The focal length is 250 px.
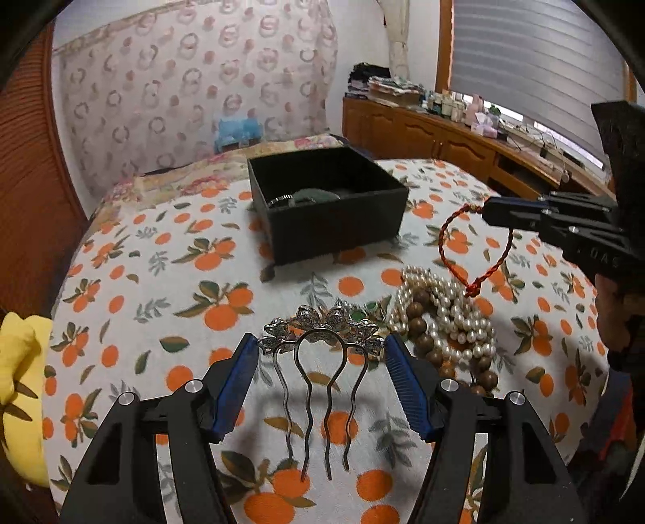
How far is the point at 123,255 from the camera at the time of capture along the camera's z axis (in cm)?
21.9

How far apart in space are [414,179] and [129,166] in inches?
83.61

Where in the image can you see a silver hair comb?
(323, 323)

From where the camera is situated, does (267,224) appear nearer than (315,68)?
Yes

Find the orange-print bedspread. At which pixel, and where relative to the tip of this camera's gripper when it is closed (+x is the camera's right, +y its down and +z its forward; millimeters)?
(161, 282), offset (-148, -27, 64)

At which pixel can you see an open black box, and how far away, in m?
(323,230), 0.201 m

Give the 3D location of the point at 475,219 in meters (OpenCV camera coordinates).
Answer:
(0.208, -0.074, 0.284)

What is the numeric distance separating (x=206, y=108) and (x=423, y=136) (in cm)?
161.9

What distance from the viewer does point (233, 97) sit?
4.938 feet

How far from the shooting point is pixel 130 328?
0.521 feet

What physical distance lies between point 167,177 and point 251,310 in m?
1.275

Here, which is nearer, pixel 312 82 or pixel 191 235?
pixel 191 235

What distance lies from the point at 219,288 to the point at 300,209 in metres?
0.092

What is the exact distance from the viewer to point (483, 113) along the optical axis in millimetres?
981

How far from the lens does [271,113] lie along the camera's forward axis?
1.714 meters

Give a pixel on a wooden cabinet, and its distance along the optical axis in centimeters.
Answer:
(444, 139), 119.5 centimeters

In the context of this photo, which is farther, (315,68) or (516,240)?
(315,68)

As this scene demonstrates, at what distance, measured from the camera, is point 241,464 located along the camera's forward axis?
0.104 metres

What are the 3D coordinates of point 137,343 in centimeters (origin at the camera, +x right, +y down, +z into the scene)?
(-14.6, 5.5, 15.1)

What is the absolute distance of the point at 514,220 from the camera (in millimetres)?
122

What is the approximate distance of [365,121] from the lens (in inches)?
69.43
